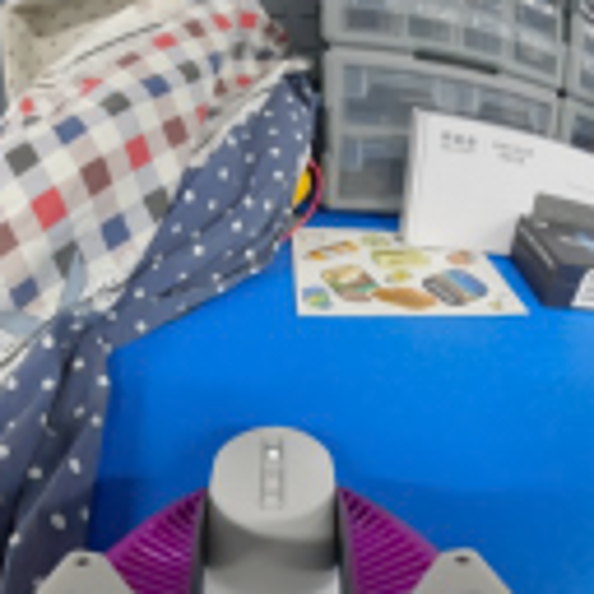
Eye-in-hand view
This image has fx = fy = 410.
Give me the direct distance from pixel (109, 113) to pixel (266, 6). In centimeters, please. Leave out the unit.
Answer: 36
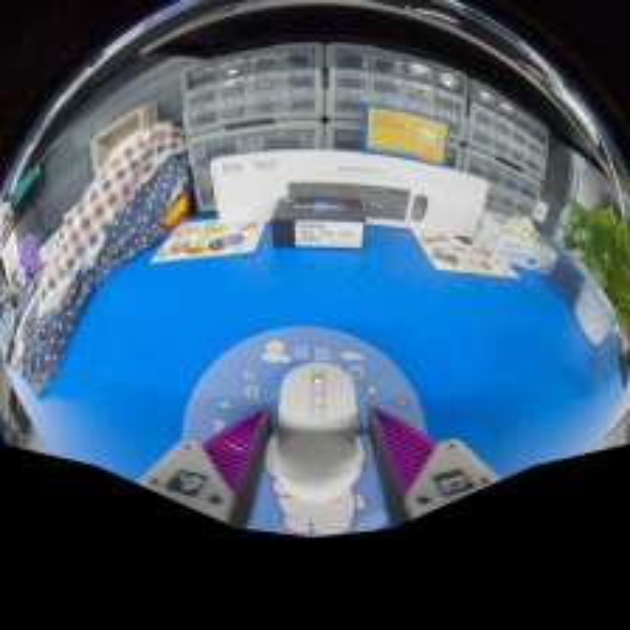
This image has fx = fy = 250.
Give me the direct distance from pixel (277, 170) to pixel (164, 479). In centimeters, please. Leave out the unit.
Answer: 44
